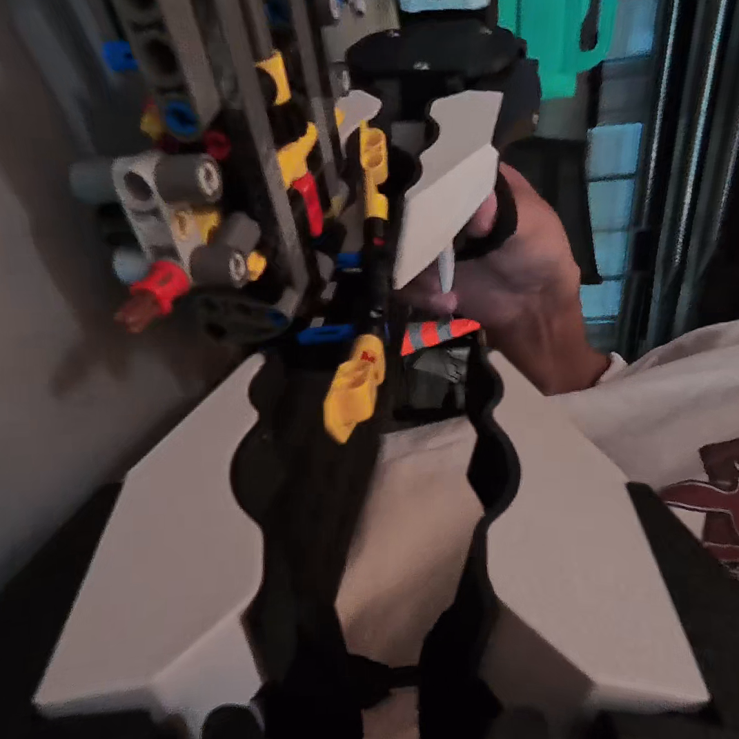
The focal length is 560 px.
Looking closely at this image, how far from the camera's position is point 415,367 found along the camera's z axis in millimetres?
2438

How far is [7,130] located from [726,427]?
0.971 feet

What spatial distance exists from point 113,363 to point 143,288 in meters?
0.030

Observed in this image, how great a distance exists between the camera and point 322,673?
179 millimetres

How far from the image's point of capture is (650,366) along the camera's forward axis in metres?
0.341

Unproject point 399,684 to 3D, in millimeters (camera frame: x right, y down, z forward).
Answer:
(12, 120, 200)

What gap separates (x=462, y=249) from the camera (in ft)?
0.773

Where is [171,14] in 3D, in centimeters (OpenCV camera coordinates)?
(-2.9, -5.1, 8.7)

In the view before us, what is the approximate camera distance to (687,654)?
0.063m

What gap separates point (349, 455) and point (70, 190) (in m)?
0.149

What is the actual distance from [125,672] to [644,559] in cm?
7.0

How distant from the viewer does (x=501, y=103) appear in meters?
0.212

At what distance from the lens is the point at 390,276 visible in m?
0.163

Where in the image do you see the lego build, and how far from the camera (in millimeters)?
(221, 130), 106 millimeters

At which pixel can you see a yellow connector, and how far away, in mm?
[352, 392], 120 mm

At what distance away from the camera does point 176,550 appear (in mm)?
79
